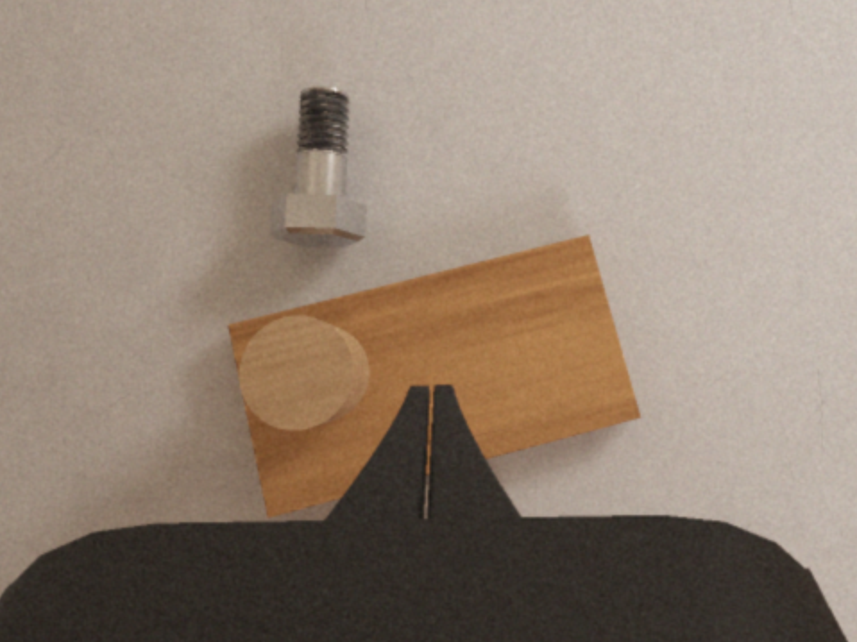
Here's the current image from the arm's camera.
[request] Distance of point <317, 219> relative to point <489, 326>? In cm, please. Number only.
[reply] 7.5
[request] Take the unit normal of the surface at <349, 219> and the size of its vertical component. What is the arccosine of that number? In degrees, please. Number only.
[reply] 60
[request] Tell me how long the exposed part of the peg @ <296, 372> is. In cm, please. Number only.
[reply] 4.4
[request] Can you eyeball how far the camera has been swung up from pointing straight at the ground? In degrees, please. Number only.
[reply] 5
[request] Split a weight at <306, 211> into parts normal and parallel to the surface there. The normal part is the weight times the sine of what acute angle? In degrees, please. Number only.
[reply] 90
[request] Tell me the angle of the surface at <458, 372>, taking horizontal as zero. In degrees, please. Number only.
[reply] 0
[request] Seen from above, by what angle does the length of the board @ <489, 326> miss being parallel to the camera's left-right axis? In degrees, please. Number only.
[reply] 14
